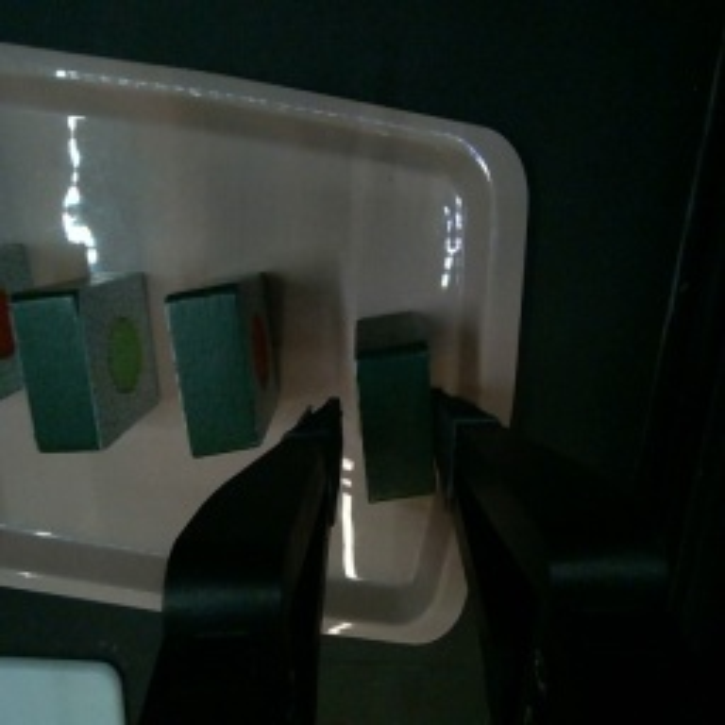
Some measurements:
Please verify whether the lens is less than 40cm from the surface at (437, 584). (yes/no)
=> yes
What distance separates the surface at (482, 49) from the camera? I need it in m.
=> around 0.151m
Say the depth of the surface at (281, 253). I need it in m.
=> around 0.166m
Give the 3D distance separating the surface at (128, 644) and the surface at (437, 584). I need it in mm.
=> around 145mm
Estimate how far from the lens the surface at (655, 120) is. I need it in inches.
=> around 5.9in
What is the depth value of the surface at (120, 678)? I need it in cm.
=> around 20.8cm
